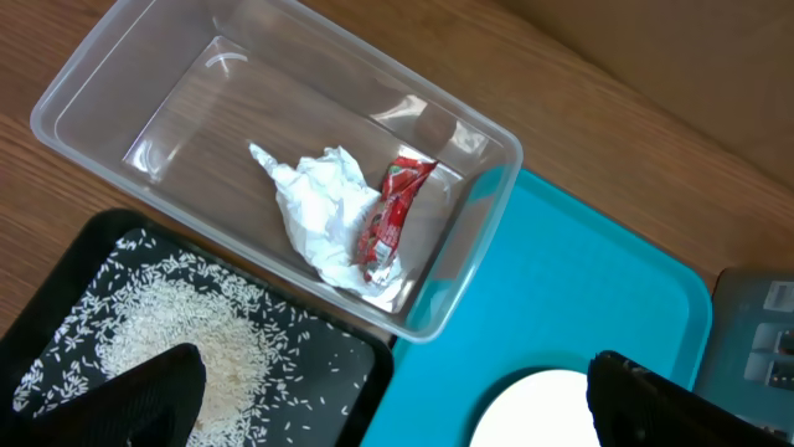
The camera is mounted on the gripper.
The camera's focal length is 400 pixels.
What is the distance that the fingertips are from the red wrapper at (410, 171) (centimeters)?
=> around 31 cm
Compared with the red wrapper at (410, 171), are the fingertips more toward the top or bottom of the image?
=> bottom
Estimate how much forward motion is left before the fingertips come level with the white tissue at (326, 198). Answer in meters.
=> around 0.25 m
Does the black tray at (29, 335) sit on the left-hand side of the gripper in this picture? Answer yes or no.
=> yes
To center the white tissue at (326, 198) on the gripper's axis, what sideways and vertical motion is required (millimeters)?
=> left: 62 mm / down: 60 mm
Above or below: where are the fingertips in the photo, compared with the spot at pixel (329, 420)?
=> above
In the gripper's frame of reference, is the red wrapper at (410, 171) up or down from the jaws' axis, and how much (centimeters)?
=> down: 5 cm
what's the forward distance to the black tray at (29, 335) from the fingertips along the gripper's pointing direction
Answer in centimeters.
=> around 17 cm
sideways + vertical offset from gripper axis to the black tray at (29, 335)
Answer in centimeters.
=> left: 29 cm / down: 14 cm
